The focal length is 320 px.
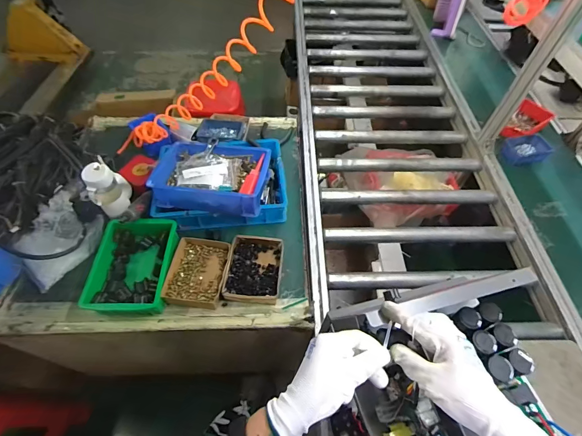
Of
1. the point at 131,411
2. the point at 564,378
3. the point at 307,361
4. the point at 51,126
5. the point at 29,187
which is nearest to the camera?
the point at 307,361

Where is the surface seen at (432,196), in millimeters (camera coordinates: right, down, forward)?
(486, -73, 1117)

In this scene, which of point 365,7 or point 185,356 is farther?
point 365,7

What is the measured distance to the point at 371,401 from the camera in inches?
18.85

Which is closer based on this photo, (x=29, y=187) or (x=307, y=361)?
(x=307, y=361)

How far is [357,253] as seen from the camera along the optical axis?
1.821 metres

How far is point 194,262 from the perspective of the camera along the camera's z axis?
87.5 centimetres

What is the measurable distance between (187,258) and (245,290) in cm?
18.9

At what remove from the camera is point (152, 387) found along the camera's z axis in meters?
1.460

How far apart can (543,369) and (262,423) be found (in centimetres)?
78.3

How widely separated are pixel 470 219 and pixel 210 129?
50.94 inches

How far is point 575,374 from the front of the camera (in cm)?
76.1

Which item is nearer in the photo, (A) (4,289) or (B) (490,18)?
(A) (4,289)

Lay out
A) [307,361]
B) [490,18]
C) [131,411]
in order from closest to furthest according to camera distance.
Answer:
1. [307,361]
2. [131,411]
3. [490,18]

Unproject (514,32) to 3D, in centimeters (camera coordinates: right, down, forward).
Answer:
(106.2, -88.2, 153.7)

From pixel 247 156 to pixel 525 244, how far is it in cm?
88.4

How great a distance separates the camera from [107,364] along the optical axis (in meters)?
1.058

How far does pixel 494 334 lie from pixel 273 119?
100.4 centimetres

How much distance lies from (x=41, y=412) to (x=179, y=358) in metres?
0.664

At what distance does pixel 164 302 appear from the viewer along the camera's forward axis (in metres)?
0.797

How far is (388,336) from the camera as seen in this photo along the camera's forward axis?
0.377 m

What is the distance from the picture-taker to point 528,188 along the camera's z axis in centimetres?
109.5

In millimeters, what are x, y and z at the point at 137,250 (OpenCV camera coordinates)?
(-438, 93, 926)
